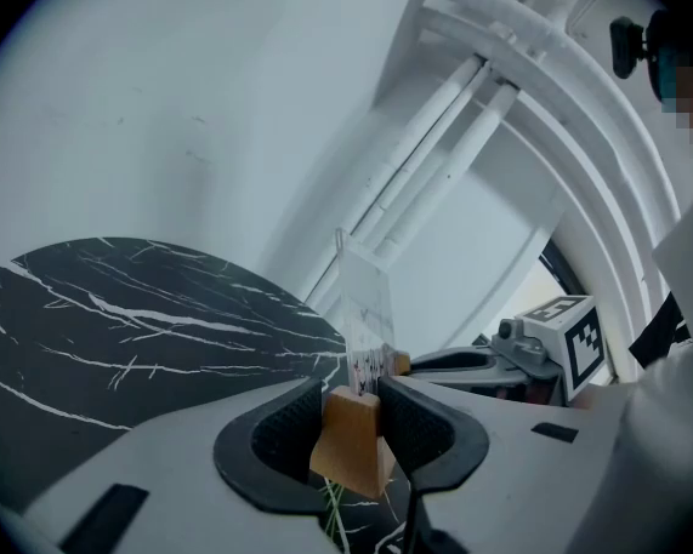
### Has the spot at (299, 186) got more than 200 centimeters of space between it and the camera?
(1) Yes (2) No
2

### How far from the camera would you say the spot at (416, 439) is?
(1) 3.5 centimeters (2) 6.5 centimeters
2

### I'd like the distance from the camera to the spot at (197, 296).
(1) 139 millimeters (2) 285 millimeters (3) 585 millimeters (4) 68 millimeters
2

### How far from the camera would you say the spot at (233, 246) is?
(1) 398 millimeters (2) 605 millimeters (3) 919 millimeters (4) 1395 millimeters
2

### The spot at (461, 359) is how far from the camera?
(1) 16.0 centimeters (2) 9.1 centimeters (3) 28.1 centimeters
1

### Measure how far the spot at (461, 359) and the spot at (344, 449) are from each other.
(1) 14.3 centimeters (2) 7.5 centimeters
1

